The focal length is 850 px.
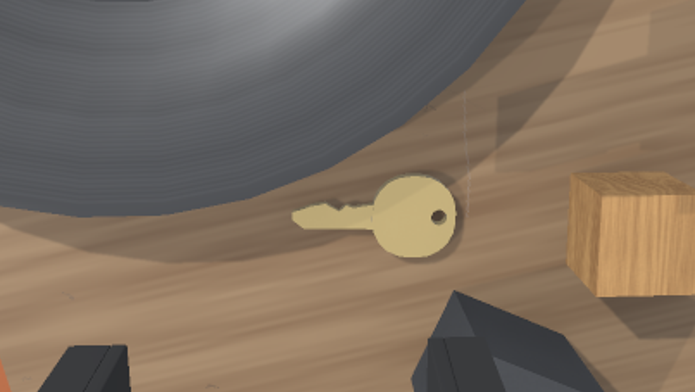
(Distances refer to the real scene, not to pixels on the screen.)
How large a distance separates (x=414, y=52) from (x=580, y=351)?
0.10 metres

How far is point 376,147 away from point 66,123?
7.5 cm

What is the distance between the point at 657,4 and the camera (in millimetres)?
210

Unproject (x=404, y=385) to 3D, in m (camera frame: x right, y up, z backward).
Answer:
(0.015, -0.051, -0.233)

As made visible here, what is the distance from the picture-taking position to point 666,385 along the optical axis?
236mm

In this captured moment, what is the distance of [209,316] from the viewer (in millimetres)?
225

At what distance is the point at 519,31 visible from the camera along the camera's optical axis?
21.0 cm

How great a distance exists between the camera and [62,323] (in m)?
0.22

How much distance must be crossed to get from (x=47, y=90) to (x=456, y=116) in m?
0.10

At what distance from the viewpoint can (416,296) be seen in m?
0.23

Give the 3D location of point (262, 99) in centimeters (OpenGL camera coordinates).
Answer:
(-2.0, 2.2, -19.7)

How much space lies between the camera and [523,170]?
0.22m

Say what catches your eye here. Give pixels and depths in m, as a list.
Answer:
- key [392, 214]: 0.217 m
- block [532, 382]: 0.191 m

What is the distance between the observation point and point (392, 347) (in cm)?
23.0
